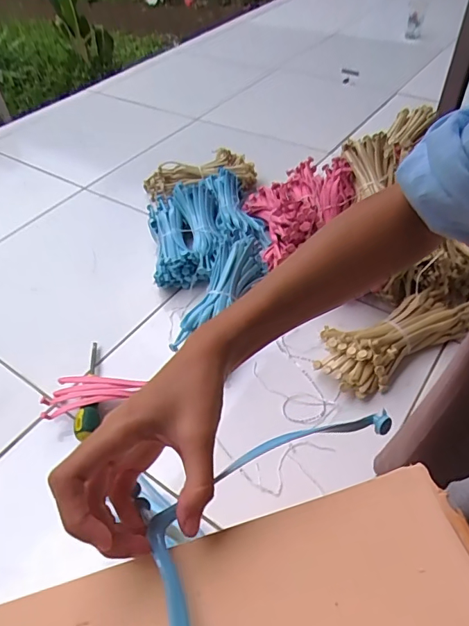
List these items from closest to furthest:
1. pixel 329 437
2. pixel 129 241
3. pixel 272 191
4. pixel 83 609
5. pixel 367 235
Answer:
pixel 83 609 < pixel 367 235 < pixel 329 437 < pixel 272 191 < pixel 129 241

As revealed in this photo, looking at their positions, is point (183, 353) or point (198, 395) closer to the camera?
point (198, 395)

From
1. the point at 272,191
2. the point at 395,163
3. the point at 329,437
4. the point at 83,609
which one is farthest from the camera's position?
the point at 272,191

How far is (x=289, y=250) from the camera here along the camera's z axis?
27.39 inches

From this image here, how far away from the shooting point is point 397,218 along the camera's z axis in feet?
1.065

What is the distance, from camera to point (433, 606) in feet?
0.750

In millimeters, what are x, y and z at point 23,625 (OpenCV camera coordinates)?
(-109, 161, 230)

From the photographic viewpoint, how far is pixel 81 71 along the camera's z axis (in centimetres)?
212.8

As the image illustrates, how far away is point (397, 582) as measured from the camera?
0.237 metres

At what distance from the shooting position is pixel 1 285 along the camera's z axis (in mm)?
842

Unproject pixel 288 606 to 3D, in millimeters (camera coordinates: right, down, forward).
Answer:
(28, 155, 236)

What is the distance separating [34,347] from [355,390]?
2.118ft

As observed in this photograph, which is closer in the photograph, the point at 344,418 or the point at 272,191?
the point at 344,418

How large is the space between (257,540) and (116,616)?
0.272ft

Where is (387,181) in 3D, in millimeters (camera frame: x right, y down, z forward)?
(218, -187, 638)

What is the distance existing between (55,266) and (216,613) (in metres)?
0.765

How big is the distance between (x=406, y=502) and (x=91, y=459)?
0.586 feet

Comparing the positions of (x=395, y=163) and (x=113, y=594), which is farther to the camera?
(x=395, y=163)

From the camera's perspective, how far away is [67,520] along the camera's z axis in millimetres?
215

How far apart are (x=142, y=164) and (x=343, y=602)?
1.004 meters

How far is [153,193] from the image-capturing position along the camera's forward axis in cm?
89.4

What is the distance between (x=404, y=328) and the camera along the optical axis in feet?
1.986

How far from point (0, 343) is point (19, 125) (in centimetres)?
71.4
